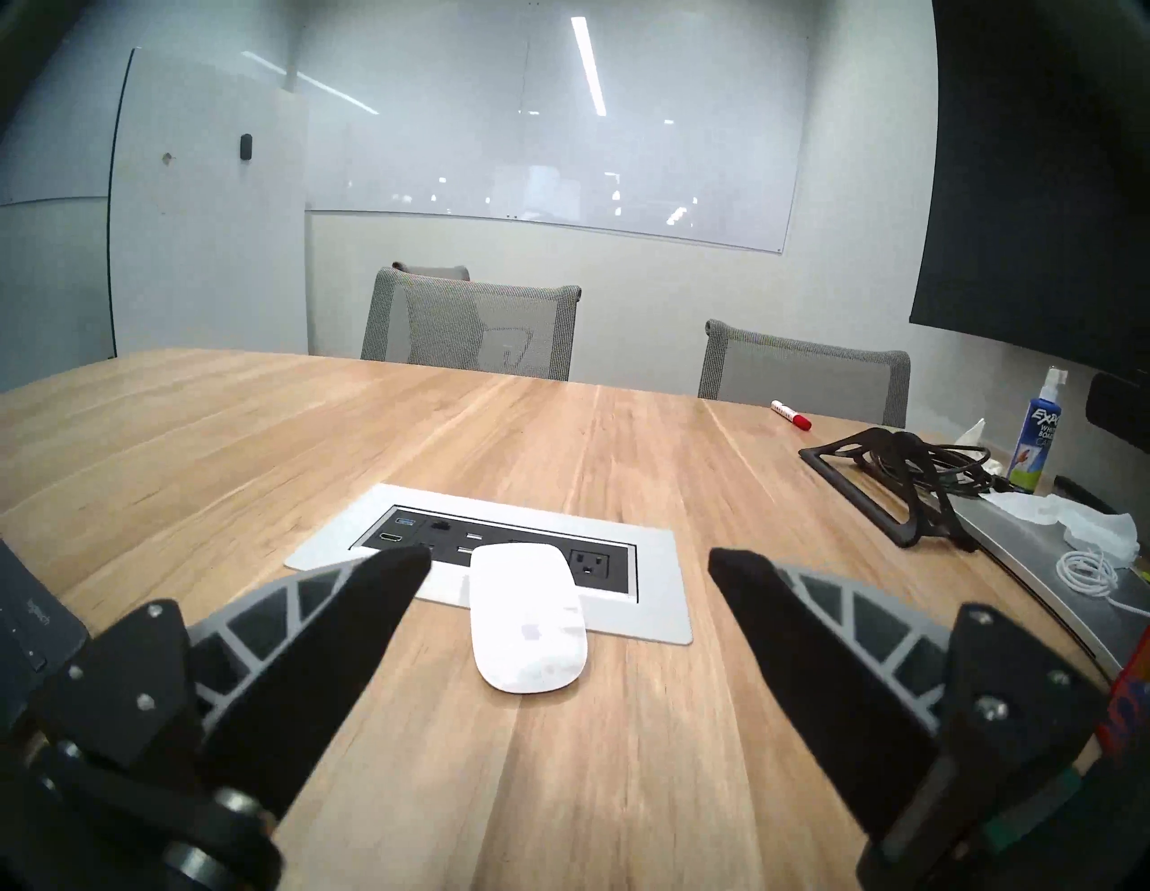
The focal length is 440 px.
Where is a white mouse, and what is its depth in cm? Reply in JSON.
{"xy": [528, 632], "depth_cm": 20.6}
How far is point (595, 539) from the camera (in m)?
0.32
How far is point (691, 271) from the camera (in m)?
2.30
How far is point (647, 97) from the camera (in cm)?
206.6
